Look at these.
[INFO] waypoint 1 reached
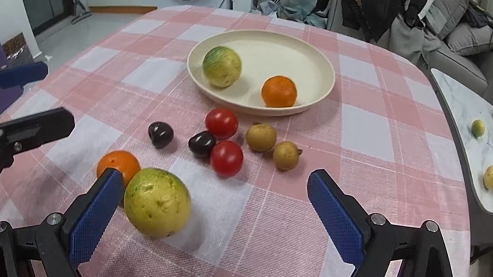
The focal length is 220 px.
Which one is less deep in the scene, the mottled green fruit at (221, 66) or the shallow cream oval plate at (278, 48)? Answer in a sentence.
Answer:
Of the mottled green fruit at (221, 66) and the shallow cream oval plate at (278, 48), the one in front from the camera's view is the mottled green fruit.
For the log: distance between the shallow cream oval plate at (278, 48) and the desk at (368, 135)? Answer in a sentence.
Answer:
The vector from the shallow cream oval plate at (278, 48) to the desk at (368, 135) has a length of 7.6 inches.
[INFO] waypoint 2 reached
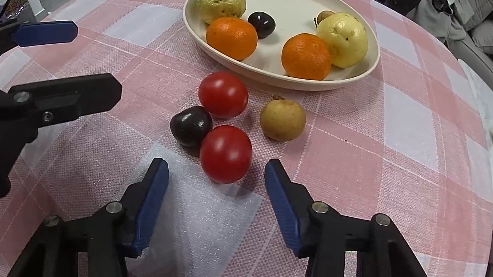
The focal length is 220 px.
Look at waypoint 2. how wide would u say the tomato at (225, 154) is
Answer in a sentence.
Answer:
To fit around the tomato at (225, 154), the fingers should spread 1.1 inches.
